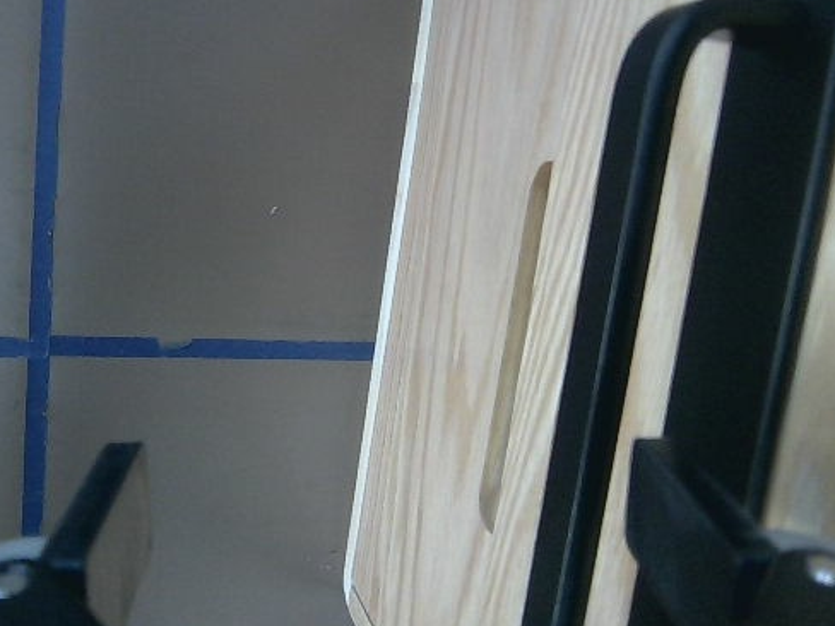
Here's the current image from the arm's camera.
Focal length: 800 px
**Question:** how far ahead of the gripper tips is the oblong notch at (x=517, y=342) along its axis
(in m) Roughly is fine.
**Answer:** 0.10 m

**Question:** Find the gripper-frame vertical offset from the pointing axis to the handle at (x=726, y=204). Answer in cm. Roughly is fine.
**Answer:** 5 cm up

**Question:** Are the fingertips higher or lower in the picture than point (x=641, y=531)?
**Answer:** higher

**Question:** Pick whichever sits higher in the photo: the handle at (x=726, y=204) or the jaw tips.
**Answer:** the handle at (x=726, y=204)

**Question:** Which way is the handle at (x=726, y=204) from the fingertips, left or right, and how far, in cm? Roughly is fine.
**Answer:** 6 cm right

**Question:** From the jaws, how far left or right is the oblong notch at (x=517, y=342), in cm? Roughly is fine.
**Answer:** 5 cm right

